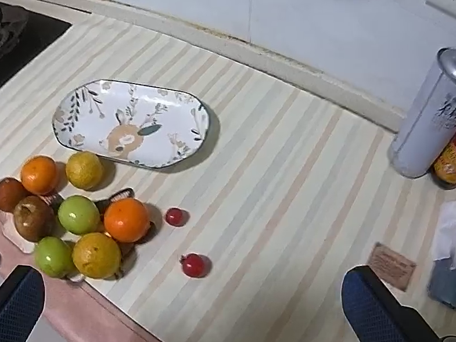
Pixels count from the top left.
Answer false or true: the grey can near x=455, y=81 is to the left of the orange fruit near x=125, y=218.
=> false
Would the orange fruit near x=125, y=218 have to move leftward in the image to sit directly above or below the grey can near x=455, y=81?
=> no
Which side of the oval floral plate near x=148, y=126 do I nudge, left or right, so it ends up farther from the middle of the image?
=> right
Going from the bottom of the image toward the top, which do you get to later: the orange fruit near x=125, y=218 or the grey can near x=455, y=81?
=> the grey can
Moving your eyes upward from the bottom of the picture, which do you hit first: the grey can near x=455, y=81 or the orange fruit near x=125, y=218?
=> the orange fruit
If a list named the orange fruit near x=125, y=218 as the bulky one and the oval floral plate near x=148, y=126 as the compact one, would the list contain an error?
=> yes
